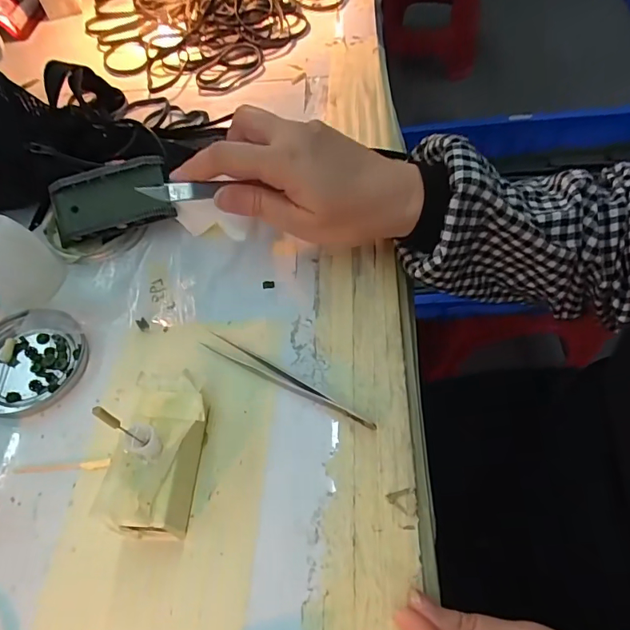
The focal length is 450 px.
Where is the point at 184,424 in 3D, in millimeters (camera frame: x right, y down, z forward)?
(-69, 59, 235)

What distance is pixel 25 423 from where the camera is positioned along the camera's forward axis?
0.28 meters

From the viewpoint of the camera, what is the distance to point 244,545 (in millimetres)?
227

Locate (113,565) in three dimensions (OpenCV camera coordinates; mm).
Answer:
(-106, 132, 225)

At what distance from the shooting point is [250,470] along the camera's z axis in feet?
0.82

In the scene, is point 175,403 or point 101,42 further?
point 101,42

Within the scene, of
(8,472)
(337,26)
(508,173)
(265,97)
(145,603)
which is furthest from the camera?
(508,173)

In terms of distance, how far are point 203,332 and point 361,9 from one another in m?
0.45

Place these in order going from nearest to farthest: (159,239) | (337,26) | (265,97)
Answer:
(159,239) < (265,97) < (337,26)

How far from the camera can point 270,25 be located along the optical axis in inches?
20.79

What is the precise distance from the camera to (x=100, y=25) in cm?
57.6

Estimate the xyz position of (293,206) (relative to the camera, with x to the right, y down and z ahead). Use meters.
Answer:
(-0.013, -0.066, 0.291)

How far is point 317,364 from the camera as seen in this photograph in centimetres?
28.7

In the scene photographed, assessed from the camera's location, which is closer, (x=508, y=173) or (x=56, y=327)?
(x=56, y=327)

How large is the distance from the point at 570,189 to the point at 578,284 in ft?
0.22

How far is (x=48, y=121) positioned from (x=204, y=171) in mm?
150

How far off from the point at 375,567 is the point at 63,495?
180mm

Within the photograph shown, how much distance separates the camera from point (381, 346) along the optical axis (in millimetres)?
294

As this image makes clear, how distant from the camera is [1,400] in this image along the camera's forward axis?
0.29 meters

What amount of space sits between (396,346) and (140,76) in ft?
1.36

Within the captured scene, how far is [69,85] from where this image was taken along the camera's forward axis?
0.44 metres

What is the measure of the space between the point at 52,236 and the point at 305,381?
24.6 centimetres

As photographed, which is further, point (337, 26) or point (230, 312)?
point (337, 26)
